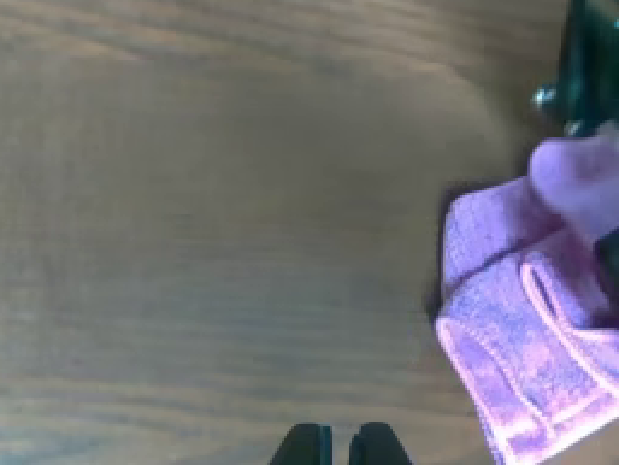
Prompt: What distance is pixel [95, 66] from the camera at in centimeters?
Response: 38.2

Prompt: Range to pixel [73, 434] in centimeters?
Response: 32.7

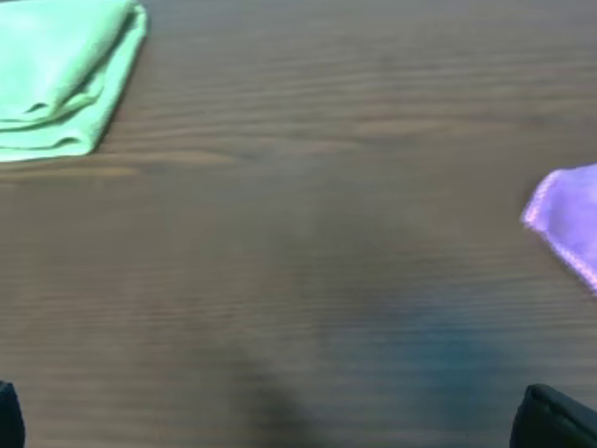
Prompt: What distance is pixel [458, 417] from the camera at in centimeters?
Response: 20.8

Prompt: Range to pixel [48, 435] in centimeters?
Response: 21.8

